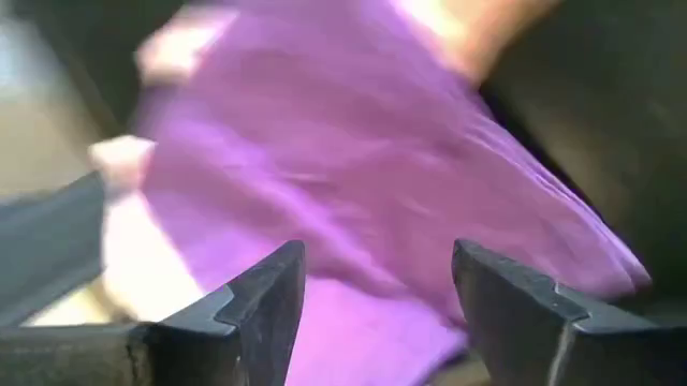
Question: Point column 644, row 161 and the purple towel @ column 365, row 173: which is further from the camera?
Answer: purple towel @ column 365, row 173

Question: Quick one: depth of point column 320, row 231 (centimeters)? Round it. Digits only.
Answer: 20

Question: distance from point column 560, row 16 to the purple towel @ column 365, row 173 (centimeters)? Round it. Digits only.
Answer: 11

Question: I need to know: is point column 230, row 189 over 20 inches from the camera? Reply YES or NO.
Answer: NO

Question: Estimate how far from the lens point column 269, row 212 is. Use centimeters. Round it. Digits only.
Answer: 21

